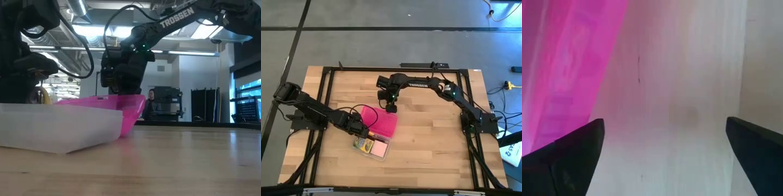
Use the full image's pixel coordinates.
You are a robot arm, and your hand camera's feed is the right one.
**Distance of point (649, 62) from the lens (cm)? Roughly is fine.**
13 centimetres

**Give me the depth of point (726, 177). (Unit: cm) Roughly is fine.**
12 centimetres

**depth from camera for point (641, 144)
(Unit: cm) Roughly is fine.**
14 centimetres

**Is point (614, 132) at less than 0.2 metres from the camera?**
yep

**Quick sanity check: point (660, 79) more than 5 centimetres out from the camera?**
yep

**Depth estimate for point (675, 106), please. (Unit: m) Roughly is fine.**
0.13 metres

